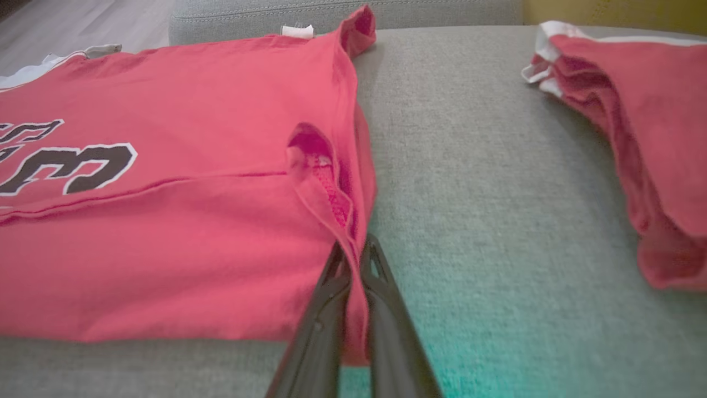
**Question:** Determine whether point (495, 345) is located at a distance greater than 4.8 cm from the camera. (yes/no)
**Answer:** Yes.

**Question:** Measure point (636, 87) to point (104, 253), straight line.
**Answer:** 22.8 cm.

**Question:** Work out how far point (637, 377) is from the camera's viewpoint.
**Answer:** 8.3 cm.

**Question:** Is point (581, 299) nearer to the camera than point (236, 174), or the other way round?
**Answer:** Point (581, 299).

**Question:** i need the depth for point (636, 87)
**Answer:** 10.4 cm.

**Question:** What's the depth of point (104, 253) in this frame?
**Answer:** 11.3 cm.

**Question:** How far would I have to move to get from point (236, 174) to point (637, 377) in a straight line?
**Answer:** 17.7 cm.

